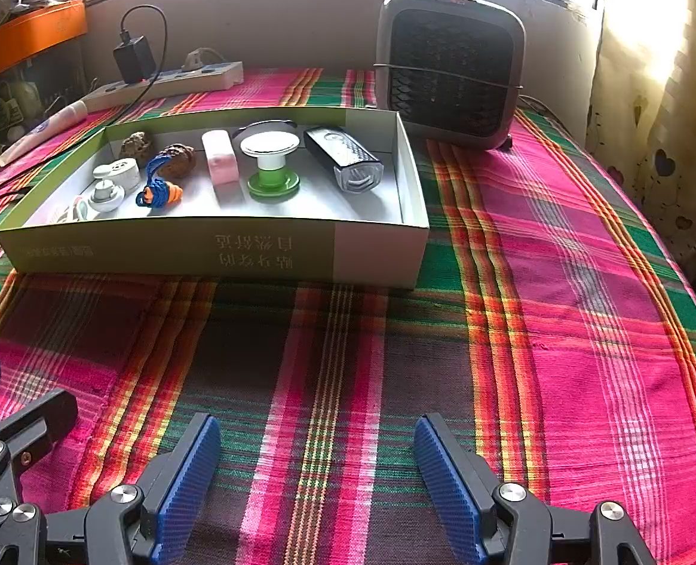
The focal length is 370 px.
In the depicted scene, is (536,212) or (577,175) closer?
(536,212)

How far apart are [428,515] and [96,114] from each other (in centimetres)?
58.6

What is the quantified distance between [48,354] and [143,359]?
0.06 metres

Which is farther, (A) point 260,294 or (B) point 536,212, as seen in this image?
(B) point 536,212

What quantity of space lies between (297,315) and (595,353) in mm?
144

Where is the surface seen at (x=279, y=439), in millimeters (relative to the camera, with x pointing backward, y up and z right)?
(-115, -53, -23)

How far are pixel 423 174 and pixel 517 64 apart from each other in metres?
0.12

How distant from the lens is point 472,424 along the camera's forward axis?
0.401ft

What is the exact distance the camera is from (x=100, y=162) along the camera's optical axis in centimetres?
24.2

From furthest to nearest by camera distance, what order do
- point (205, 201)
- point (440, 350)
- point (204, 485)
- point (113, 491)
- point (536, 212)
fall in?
point (536, 212) → point (205, 201) → point (440, 350) → point (204, 485) → point (113, 491)

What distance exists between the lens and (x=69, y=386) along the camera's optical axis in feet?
0.39

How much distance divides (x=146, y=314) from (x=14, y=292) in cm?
11.0

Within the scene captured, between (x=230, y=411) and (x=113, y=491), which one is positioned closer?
(x=113, y=491)

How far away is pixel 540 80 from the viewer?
51.0 centimetres

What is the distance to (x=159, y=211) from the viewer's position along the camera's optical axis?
204 millimetres

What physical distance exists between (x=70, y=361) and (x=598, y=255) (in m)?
0.31

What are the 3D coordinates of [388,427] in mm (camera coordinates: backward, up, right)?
(-121, -50, 15)

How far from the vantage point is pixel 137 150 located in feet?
0.76

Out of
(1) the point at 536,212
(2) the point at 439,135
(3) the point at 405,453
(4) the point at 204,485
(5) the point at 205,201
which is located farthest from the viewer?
(2) the point at 439,135

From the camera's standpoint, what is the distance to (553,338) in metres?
0.15

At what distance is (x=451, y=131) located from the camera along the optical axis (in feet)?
0.91

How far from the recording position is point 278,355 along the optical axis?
139 mm

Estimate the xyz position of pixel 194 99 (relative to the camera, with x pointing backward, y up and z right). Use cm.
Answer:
(-38.4, 23.1, -18.0)
